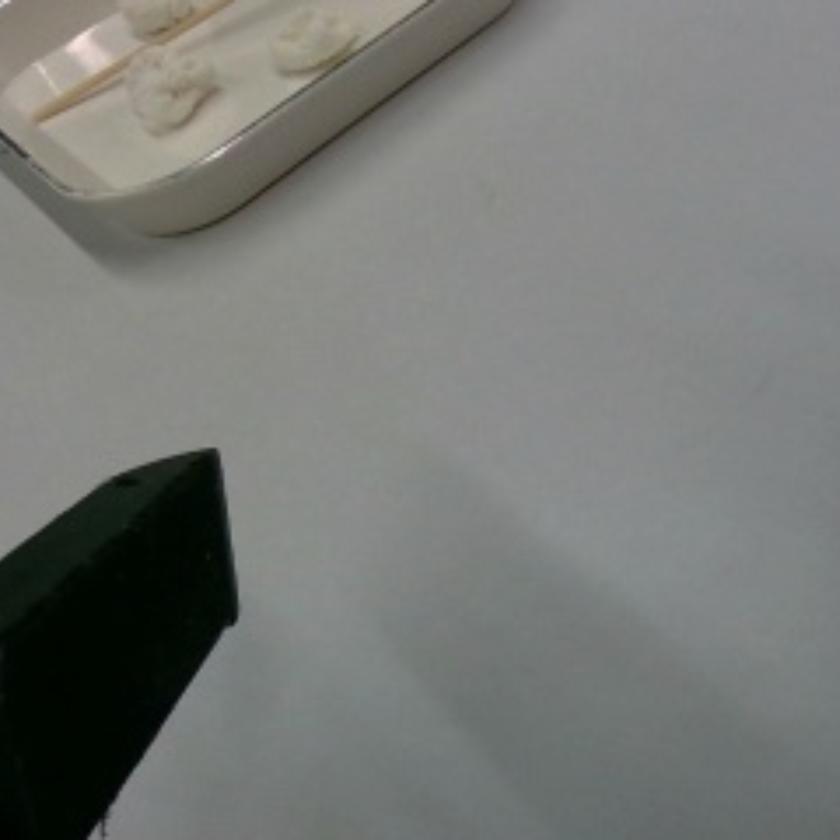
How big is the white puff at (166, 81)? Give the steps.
True size: about 2.1 cm
Edge pixels: (138, 118), (185, 58)
Size in the image = sqrt((185 - 138)^2 + (118 - 58)^2) = 76 px
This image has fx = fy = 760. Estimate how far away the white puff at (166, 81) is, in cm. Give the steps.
Depth = focal length * true size / size in the image = 760 * 2.1 / 76 = 21.0 cm
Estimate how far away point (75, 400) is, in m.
0.160
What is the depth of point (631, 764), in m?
0.099
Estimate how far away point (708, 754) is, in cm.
9.8
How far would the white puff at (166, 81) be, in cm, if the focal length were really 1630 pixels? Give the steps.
Depth = focal length * true size / size in the image = 1630 * 2.1 / 76 = 45.0 cm
